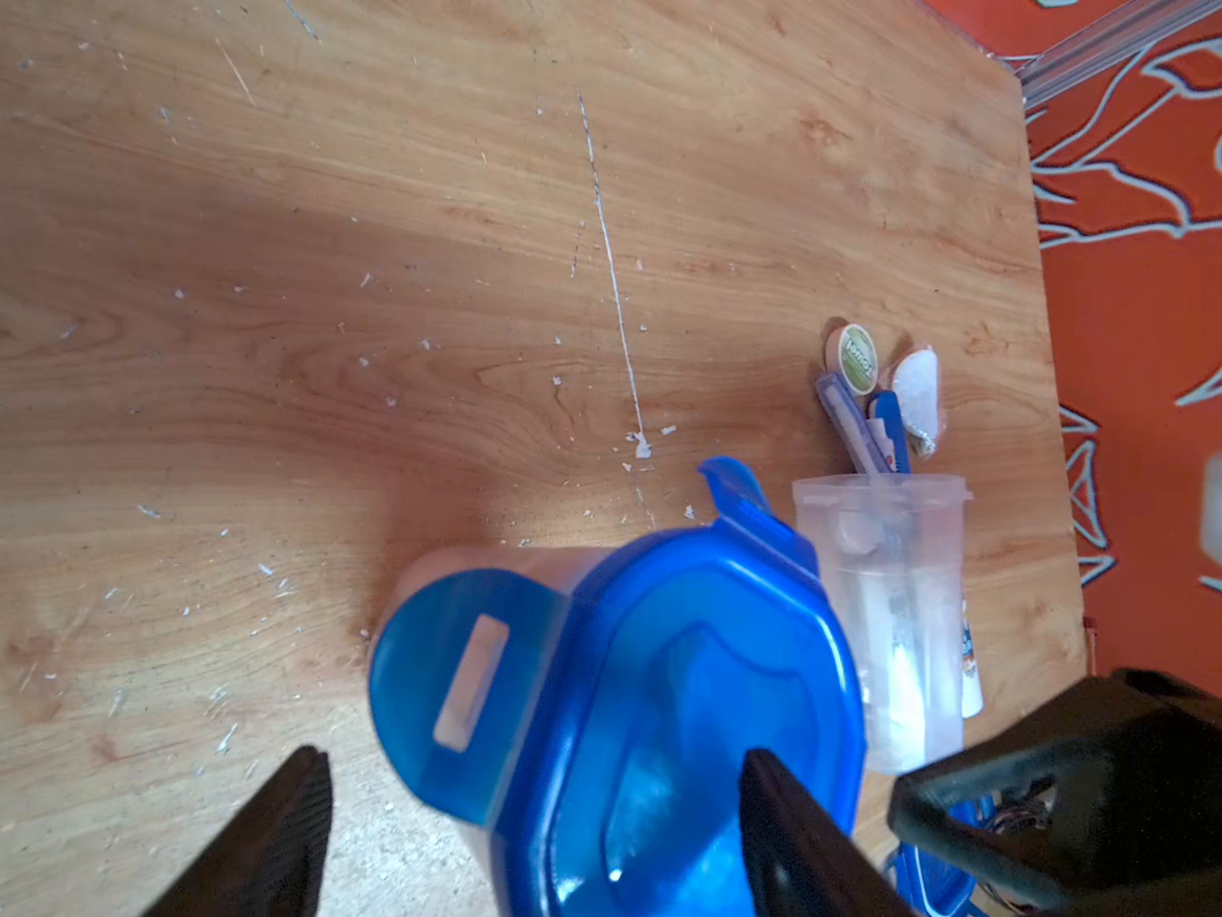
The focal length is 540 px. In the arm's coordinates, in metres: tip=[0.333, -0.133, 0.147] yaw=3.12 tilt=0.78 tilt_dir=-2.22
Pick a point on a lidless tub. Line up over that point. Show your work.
Lidless tub: at (889, 605)
Spot straight below the gripper: (375, 655)
Gap right in the image ≈ 0.250 m
Gap up in the image ≈ 0.007 m
Image right, in the arm's axes = (cos(yaw), sin(yaw)) = (cos(3.12), sin(3.12)) = (-1.000, 0.022)
Image up, in the arm's axes = (-sin(yaw), cos(yaw)) = (-0.022, -1.000)
Move = gap right * image right + gap up * image up = 0.250 * (-1.000, 0.022) + 0.007 * (-0.022, -1.000) = (-0.250, -0.002) m
New position = tip + move = (0.333, -0.133) + (-0.250, -0.002) = (0.083, -0.135) m
Length of the move = sqrt((-0.250)^2 + (-0.002)^2) = 0.250 m
Already lined up (within 0.02 m)? 0.250 >= 0.02, so no
